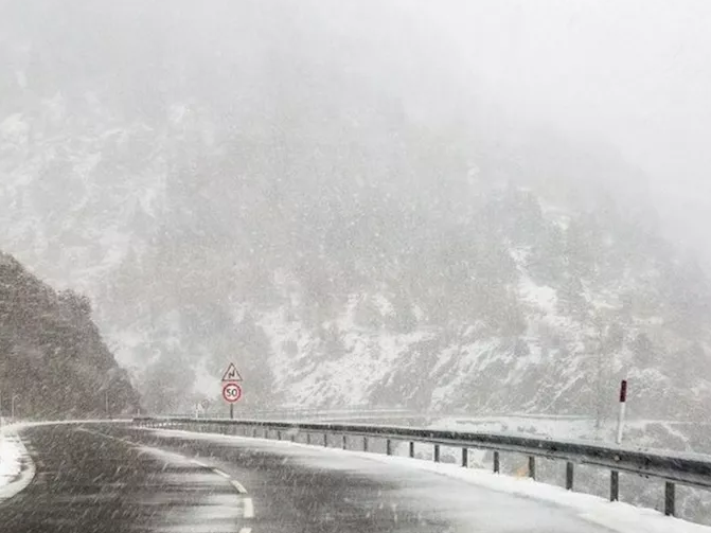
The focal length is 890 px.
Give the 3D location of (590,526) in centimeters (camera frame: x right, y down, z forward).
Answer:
(273, 302, 1017)

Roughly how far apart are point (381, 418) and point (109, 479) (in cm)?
5232

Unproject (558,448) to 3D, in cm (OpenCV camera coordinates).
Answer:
(340, 305, 1471)

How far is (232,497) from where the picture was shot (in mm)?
12783

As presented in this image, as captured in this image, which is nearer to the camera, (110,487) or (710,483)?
(710,483)

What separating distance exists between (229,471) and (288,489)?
4.10 metres

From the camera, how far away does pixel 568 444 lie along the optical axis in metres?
14.2

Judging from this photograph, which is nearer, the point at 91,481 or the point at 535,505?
the point at 535,505

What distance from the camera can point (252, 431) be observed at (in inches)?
1759

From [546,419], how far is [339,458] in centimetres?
5506

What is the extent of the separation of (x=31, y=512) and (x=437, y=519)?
17.1 feet

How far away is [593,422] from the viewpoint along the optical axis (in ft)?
255

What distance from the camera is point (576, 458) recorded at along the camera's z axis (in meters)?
13.9

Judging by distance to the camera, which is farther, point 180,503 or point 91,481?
point 91,481

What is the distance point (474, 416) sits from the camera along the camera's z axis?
73052 millimetres

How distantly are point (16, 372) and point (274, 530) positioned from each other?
2864 inches

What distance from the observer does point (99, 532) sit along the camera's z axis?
9.27 metres

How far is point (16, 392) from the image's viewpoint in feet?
245

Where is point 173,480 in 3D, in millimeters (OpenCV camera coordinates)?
(-3269, 3841, 15687)

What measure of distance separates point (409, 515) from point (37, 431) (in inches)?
1704

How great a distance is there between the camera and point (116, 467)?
62.3 ft

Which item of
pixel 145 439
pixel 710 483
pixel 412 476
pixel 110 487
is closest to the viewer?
pixel 710 483

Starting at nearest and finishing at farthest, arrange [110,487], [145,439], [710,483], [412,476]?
1. [710,483]
2. [110,487]
3. [412,476]
4. [145,439]
